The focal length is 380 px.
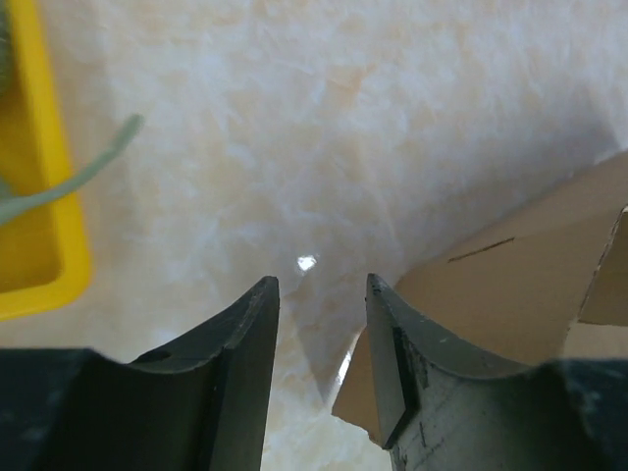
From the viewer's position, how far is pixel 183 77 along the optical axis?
27.0cm

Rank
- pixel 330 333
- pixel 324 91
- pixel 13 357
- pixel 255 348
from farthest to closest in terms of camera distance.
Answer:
pixel 324 91
pixel 330 333
pixel 255 348
pixel 13 357

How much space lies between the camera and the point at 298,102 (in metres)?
0.303

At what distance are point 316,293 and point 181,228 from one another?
107 millimetres

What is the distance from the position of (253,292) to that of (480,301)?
0.444 ft

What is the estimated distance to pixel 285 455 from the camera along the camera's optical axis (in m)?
0.260

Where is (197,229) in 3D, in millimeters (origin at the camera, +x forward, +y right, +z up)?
(259, -82, 5)

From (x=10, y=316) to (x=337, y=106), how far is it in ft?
0.839

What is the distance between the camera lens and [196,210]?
0.260 m

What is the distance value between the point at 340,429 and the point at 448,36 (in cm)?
37.3

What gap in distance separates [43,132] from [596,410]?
0.719 feet

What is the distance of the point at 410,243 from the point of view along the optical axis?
0.326m

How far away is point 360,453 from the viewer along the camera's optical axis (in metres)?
0.281

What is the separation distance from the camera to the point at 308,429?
269 mm

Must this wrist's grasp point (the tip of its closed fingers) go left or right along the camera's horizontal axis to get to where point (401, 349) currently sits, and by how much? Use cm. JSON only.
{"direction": "right", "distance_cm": 1.7}

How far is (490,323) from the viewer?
0.183 metres

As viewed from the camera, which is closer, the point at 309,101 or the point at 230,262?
the point at 230,262

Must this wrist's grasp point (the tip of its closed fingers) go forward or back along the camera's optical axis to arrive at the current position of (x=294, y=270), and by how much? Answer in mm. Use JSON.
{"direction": "forward", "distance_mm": 133}

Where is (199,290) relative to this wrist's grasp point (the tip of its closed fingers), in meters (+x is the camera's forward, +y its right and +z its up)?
(0.104, -0.080, -0.017)

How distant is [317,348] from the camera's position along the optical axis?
28.0 centimetres

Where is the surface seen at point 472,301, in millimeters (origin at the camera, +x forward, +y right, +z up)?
(211, 85, -36)

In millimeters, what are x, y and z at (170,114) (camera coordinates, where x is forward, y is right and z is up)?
(262, -102, 84)

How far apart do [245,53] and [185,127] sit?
7.8 cm

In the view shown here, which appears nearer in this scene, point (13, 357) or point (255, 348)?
point (13, 357)

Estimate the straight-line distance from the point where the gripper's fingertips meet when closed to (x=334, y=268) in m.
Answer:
0.146

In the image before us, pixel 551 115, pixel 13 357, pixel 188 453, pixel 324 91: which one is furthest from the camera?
pixel 551 115

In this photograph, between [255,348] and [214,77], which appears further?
[214,77]
